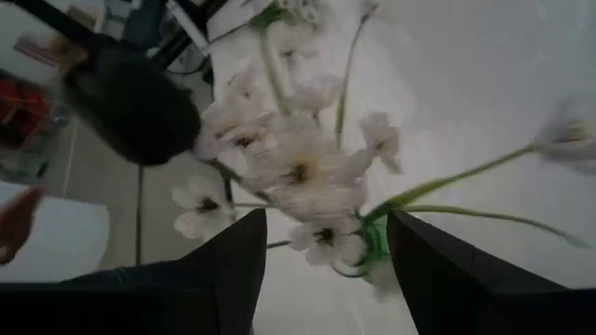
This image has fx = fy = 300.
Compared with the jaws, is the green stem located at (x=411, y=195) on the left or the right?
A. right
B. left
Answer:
A
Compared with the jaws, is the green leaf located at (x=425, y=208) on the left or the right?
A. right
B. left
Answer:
A
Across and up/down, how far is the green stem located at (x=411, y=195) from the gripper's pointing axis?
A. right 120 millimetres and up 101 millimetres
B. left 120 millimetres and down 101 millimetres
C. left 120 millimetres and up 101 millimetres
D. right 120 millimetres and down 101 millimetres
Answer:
D
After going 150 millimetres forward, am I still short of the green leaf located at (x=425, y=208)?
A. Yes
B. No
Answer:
A
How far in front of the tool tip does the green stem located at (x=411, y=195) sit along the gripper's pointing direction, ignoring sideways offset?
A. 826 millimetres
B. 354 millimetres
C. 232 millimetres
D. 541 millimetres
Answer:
C
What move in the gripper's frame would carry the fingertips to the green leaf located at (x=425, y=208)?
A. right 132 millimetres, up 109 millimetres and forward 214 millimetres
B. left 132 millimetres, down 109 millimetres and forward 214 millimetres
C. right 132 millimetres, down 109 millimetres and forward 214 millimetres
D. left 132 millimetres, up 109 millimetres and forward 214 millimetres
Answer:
C
